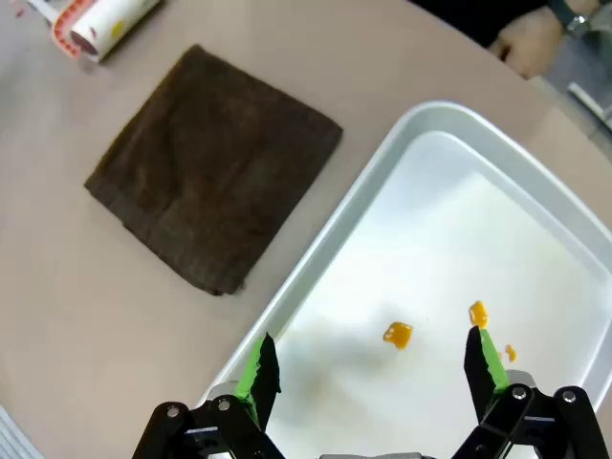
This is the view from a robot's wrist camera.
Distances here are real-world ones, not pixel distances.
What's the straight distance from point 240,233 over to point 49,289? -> 0.184 m
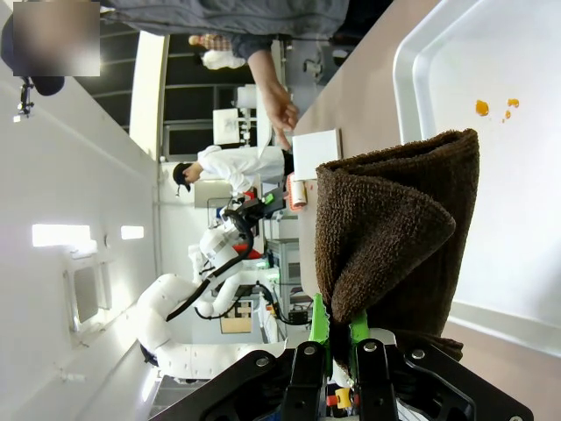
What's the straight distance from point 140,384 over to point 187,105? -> 4.449 m
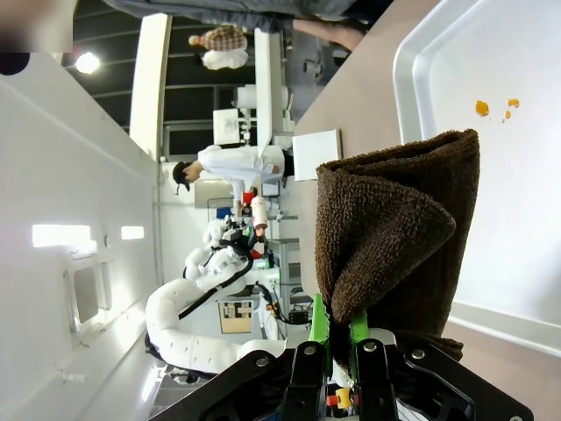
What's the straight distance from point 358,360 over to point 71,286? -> 2.926 m
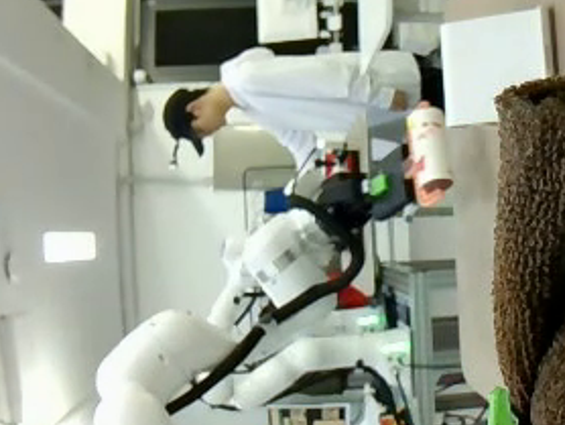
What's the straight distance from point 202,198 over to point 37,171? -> 1.591 m
